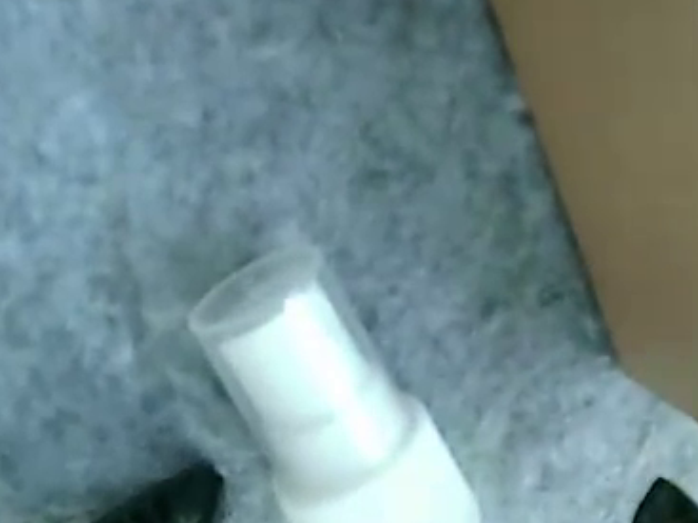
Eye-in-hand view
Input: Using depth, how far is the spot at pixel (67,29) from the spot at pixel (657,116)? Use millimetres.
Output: Approx. 61 millimetres
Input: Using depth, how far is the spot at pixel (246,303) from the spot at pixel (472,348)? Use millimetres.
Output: Approx. 37 millimetres
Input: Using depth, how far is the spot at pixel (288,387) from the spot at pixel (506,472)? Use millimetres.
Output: Approx. 47 millimetres
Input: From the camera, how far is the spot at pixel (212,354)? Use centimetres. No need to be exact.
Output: Approx. 10 centimetres
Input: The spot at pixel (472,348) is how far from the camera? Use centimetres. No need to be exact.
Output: Approx. 12 centimetres
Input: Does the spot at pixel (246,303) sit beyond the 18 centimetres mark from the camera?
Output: No
